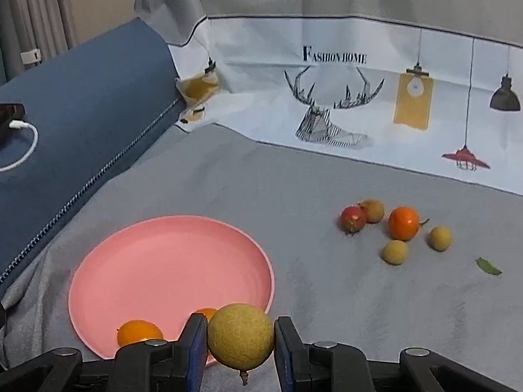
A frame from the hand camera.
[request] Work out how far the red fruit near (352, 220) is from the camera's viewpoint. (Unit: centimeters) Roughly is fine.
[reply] 48 cm
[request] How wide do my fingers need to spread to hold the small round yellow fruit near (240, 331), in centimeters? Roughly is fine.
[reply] 2 cm
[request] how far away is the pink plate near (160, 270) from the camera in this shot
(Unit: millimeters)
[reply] 434 mm
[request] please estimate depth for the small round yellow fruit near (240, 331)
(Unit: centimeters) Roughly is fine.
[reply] 13 cm
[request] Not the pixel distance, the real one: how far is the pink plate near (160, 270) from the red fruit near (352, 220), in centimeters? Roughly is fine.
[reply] 22 cm
